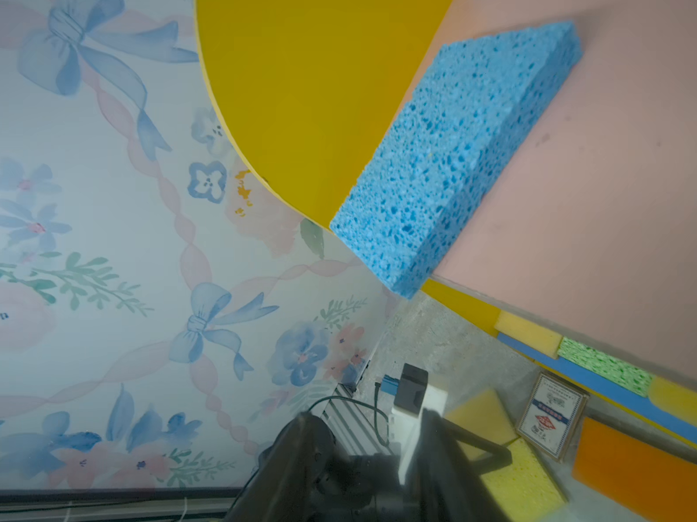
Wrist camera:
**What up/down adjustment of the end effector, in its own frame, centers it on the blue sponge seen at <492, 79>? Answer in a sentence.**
The up/down move of the end effector in its own frame that lines it up with the blue sponge seen at <492, 79> is 0.095 meters up.

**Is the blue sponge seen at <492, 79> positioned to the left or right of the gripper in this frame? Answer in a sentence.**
To grasp the blue sponge seen at <492, 79>, the jaws have to slide right.

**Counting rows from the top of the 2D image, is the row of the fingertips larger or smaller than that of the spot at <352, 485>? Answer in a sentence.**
The row number is smaller for the fingertips.

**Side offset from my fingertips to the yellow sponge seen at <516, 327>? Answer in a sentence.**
The left-right offset of the yellow sponge seen at <516, 327> with respect to the end effector is 0.172 meters to the right.

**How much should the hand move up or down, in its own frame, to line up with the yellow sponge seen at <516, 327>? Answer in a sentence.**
The gripper's vertical error to the yellow sponge seen at <516, 327>, expressed in its own frame, is 0.127 meters down.

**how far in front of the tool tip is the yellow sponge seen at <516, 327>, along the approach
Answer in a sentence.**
In the pointing direction, the distance still to close between the jaws and the yellow sponge seen at <516, 327> is 0.200 meters.

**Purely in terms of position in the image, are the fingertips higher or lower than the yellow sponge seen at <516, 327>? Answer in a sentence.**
In the image, the fingertips appear lower than the yellow sponge seen at <516, 327>.

